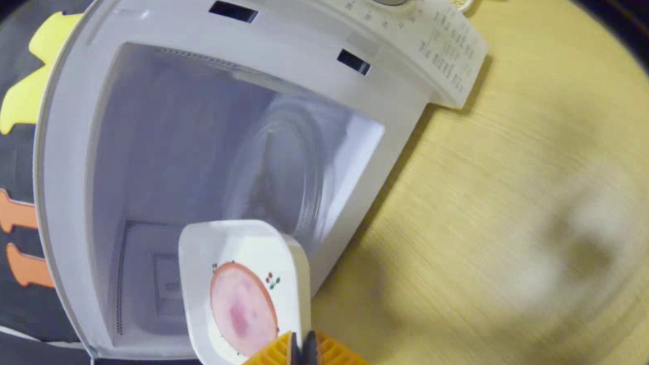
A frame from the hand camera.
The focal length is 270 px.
Distance of the spot at pixel x=304, y=344 from the lens? Answer: 0.112 meters
Distance of the white square plate at x=246, y=257 from the lens? Answer: 0.164 meters
Distance of the spot at pixel x=387, y=293 from the lens? Answer: 0.199 meters
